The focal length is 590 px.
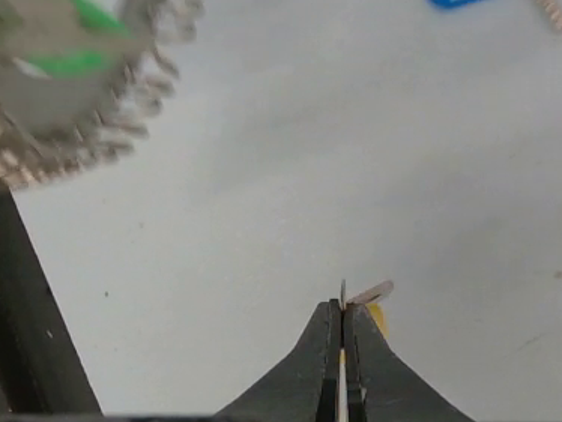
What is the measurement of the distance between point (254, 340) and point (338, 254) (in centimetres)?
6.2

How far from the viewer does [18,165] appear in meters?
0.13

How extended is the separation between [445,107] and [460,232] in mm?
64

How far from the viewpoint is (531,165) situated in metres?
0.29

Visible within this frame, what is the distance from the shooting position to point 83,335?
31.5 cm

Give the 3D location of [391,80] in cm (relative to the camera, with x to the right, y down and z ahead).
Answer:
(5.7, -6.7, 30.1)

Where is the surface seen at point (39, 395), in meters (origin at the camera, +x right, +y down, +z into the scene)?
(-0.128, 0.099, 0.321)

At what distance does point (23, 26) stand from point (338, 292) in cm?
21.4

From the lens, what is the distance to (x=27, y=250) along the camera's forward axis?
327mm

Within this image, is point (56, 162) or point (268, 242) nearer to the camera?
point (56, 162)

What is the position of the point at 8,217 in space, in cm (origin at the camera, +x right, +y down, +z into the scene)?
(-14.4, 0.4, 33.0)

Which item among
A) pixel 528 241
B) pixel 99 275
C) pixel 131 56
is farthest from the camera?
pixel 99 275

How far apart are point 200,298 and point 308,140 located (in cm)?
9.9

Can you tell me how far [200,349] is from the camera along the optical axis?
0.31 m

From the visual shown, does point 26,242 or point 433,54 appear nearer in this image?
point 433,54

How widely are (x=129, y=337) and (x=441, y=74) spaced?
0.690ft

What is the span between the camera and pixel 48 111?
130 mm

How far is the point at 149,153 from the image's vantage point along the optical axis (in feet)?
1.03

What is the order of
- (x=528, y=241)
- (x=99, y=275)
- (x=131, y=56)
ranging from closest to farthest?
(x=131, y=56), (x=528, y=241), (x=99, y=275)

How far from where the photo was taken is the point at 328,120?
0.30m

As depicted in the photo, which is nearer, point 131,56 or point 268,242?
point 131,56

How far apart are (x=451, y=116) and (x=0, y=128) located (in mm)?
226

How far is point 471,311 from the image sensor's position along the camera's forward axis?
29.2 centimetres
